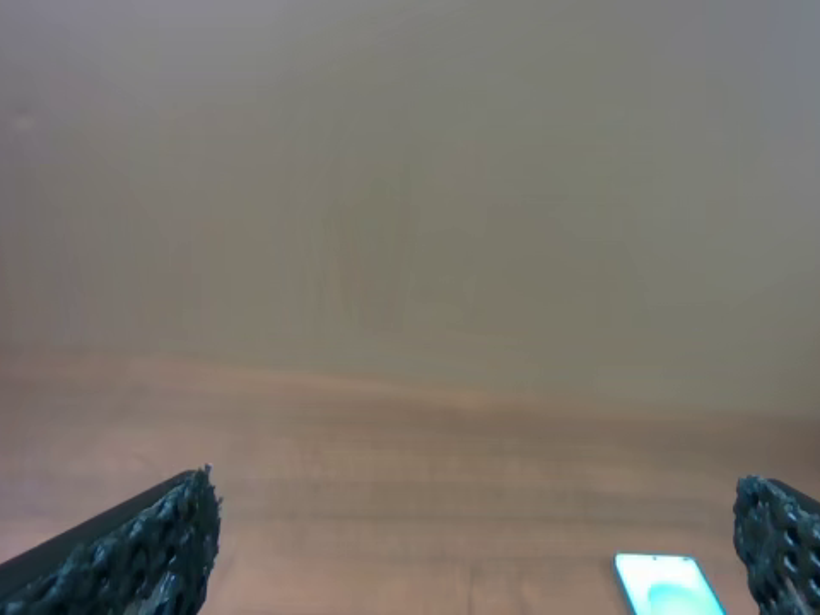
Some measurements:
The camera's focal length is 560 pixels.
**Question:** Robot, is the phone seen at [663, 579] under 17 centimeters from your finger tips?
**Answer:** Nope

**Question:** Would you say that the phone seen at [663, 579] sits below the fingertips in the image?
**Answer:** Yep

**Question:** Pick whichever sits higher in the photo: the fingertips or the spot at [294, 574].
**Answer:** The fingertips

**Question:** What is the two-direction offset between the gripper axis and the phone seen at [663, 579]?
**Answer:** Right by 13.2 centimeters / down by 29.2 centimeters

